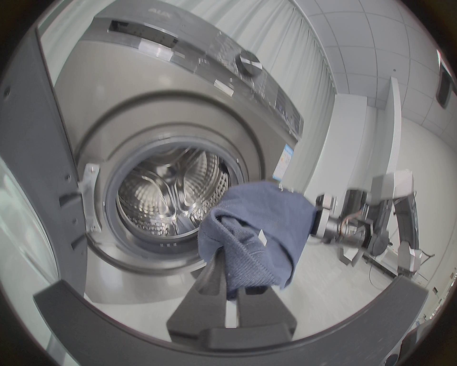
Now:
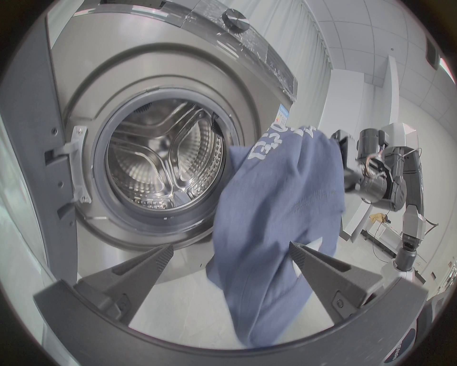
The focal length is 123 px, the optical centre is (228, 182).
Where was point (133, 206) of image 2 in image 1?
[138, 233]
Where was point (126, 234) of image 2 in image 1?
[131, 259]
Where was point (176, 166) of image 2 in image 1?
[181, 190]
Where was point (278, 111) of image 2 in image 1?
[283, 151]
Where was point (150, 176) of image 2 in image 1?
[155, 198]
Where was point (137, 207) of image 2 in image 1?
[142, 234]
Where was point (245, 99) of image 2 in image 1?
[252, 144]
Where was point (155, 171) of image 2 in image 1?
[161, 195]
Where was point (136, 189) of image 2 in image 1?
[140, 209]
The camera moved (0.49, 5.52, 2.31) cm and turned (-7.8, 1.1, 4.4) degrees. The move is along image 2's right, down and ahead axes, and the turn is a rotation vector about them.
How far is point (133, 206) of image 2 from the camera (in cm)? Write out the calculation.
In image 1: (138, 233)
Lens distortion: too large to triangulate
Depth ~ 25.8 cm
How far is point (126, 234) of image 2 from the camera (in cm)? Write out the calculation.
In image 1: (131, 259)
Lens distortion: too large to triangulate
Depth ~ 21.5 cm
